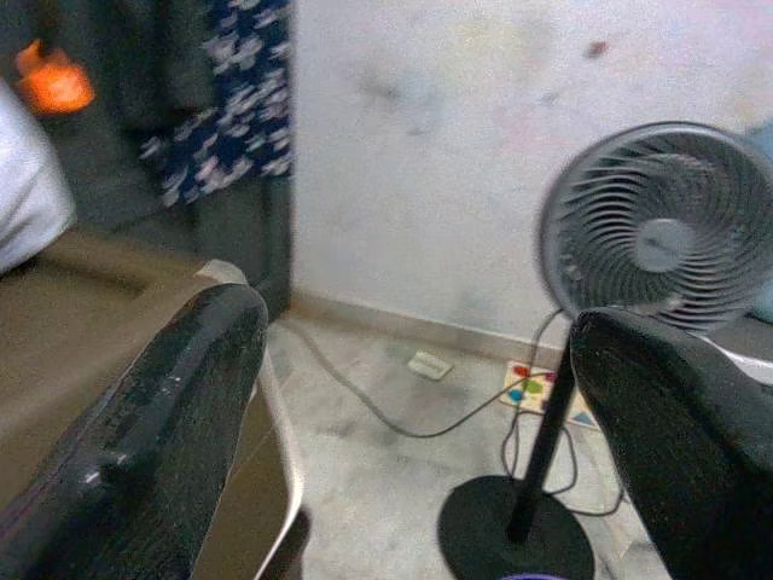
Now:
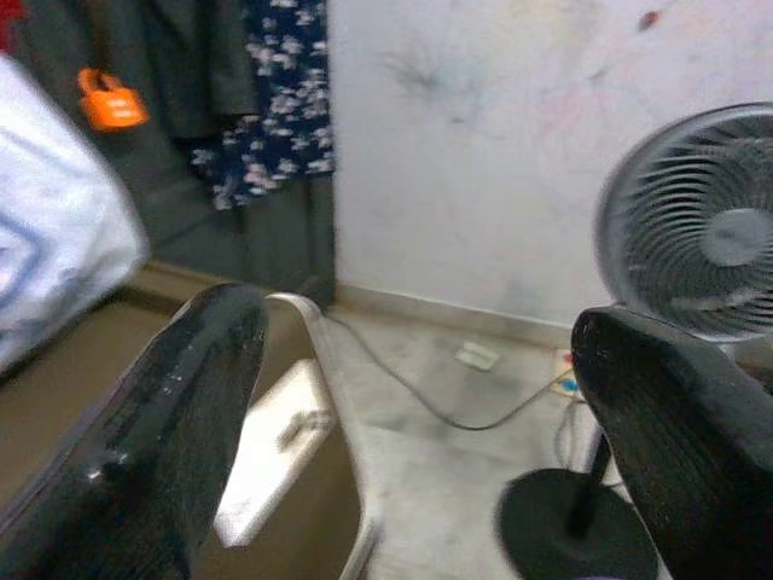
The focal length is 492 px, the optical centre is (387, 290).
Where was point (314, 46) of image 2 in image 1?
[273, 50]
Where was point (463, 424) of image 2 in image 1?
[411, 432]
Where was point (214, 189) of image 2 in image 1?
[163, 184]
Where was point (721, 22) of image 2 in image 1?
[660, 56]
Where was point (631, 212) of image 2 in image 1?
[566, 218]
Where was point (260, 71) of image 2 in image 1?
[216, 70]
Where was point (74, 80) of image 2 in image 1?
[13, 61]
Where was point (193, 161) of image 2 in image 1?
[143, 154]
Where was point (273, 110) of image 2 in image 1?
[229, 110]
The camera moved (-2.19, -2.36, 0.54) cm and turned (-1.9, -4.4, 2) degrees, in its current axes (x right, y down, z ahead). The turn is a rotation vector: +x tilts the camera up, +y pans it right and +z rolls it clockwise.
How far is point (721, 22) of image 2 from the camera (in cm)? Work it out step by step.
Same point in image 1: (660, 56)
Lens distortion: small
Corrected for the turn = (660, 56) rotated by (1.9, 4.4, -2) degrees = (708, 13)
Parallax in x = 708 - 721 = -13 px
Pixels from centre = 708 - 387 = 321 px
Depth = (focal length * move right - pixels from centre * move ahead) / parallax = (492 * (-2.19) - 321 * 0.54) / (-13) = (-1077.48 - 173.34) / (-13) = -1250.82 / (-13) = 96.2 cm
